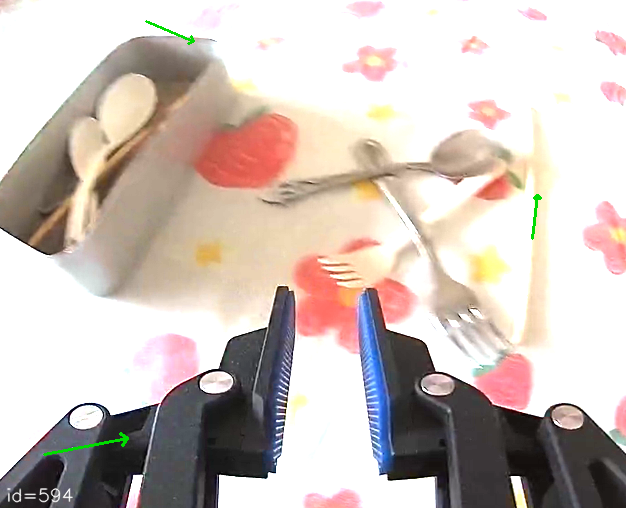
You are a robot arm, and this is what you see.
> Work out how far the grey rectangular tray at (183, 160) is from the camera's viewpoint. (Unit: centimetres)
~28.6 cm.
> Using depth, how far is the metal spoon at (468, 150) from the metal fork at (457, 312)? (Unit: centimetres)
~11.3 cm.
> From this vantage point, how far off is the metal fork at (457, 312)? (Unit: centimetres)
~22.6 cm.
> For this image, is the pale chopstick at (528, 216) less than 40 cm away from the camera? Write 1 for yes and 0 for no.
1
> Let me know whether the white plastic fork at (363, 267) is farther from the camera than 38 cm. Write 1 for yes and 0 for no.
0
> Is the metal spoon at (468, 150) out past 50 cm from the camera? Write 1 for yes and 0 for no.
0
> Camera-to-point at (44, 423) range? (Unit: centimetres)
~21.7 cm.
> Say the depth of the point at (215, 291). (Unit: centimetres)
~25.1 cm.
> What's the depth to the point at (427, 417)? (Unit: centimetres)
~7.7 cm.
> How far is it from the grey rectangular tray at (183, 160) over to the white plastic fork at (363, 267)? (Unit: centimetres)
~14.6 cm.
